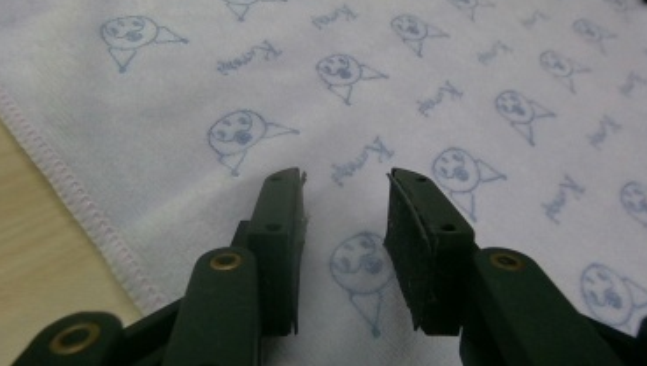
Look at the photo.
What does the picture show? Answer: Your open gripper is above a whitish cloth with a repeating blue cartoon print, lying on a light wood-coloured surface that shows at the left.
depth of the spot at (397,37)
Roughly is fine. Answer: 8 inches
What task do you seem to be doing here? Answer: Probably grasping or handling a cloth
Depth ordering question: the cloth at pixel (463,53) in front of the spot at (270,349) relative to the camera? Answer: Nope
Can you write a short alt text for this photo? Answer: A dark two-fingered gripper hovers over a pale cloth printed with blue cartoon faces and lettering.
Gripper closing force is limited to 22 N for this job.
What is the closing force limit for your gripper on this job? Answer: The gripper closing force is limited to 22 N.
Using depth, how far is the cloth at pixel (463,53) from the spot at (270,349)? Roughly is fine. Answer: 7 inches
